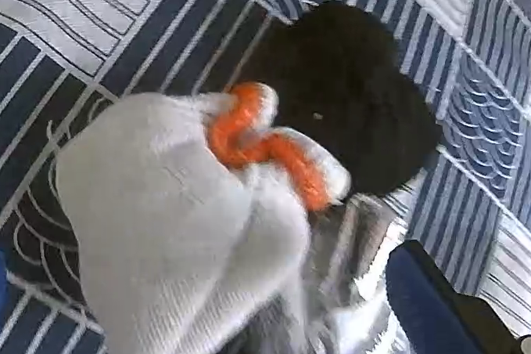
the cloth located at 187,242 - width - 6.2 cm.
